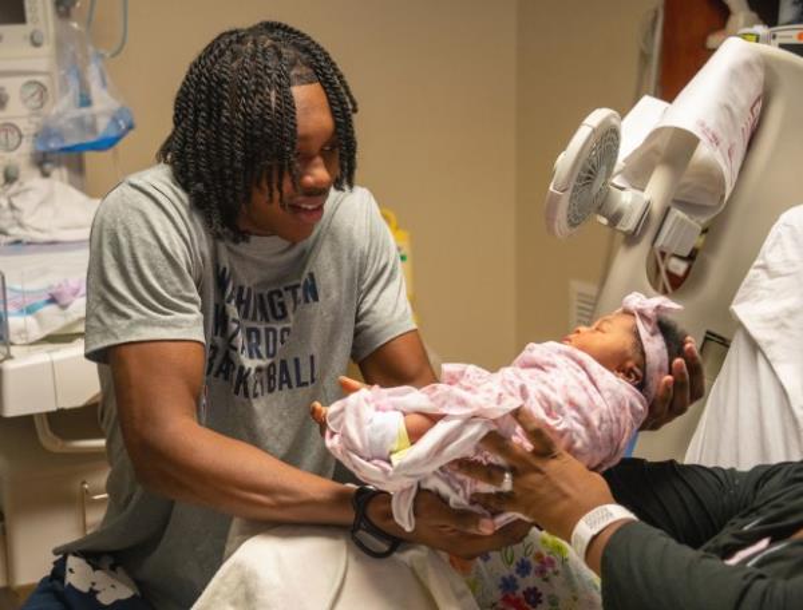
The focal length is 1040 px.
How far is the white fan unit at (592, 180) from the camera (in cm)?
171.7
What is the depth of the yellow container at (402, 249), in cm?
269.3
